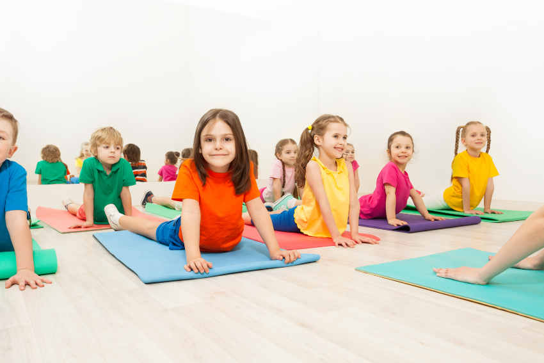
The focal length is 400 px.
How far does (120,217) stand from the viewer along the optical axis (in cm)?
267

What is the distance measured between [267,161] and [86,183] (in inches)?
136

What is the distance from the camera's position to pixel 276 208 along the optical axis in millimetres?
3580

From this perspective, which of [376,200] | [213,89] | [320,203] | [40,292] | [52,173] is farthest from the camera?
[213,89]

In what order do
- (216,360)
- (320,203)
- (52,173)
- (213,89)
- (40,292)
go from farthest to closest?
(213,89) → (52,173) → (320,203) → (40,292) → (216,360)

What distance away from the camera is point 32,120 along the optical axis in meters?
4.75

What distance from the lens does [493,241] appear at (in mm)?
2416

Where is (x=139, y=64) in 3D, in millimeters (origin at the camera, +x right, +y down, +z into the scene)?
(-1764, -1563, 5363)

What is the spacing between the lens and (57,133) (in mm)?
4844

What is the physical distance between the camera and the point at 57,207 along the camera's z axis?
461cm

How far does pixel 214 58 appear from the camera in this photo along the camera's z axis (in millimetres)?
5871

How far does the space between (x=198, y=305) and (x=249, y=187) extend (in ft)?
2.37

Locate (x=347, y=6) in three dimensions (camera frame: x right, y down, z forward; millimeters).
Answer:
(1222, -2840, 6531)

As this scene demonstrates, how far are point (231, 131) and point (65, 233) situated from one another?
1.64 metres

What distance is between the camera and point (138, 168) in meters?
5.29

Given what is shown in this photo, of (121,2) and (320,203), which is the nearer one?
(320,203)

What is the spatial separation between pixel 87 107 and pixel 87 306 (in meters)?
4.35

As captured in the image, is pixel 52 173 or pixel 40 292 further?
pixel 52 173

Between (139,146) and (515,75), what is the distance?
15.5 ft

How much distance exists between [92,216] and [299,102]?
4.36m

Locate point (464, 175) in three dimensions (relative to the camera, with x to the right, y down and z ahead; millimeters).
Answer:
(1753, -52, 3662)

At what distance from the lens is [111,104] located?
5.18 m

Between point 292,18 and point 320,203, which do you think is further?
point 292,18
